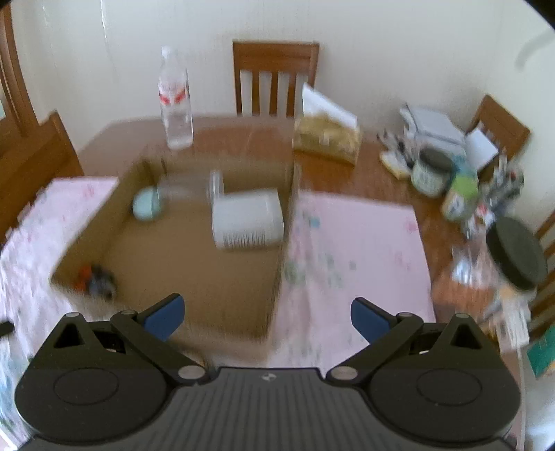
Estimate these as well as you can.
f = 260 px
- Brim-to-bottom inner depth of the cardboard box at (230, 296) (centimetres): 5.7 centimetres
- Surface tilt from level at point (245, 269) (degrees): 4°
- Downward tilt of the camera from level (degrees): 47°
